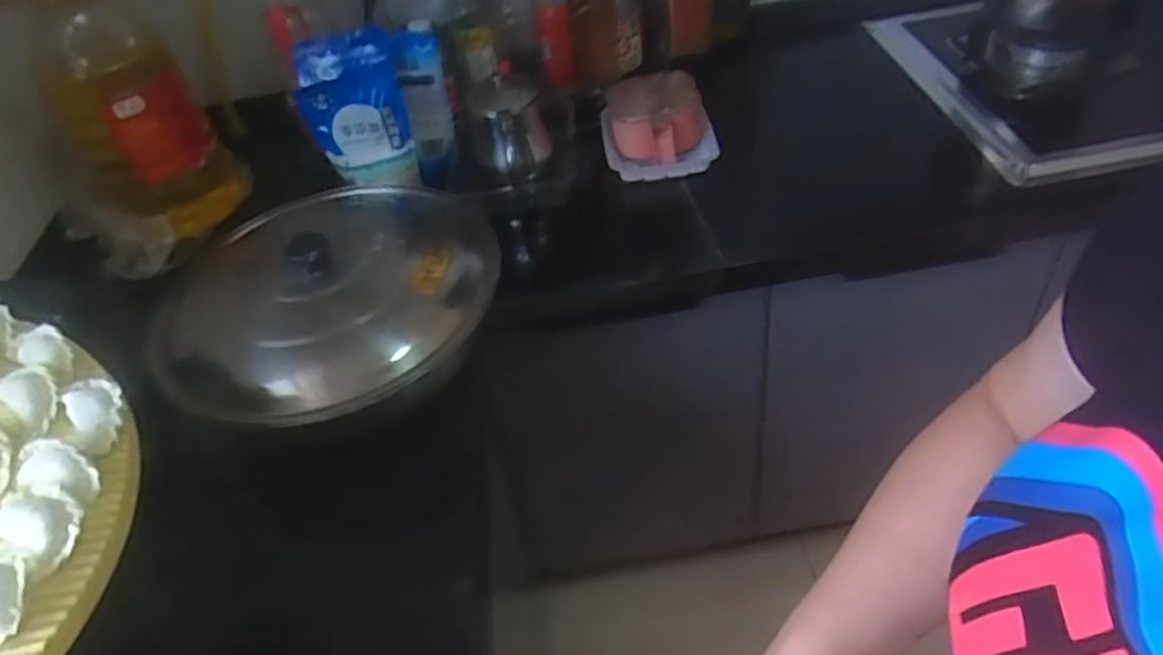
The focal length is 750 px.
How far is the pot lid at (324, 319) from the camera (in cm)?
71.8
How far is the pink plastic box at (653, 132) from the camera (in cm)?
95.9
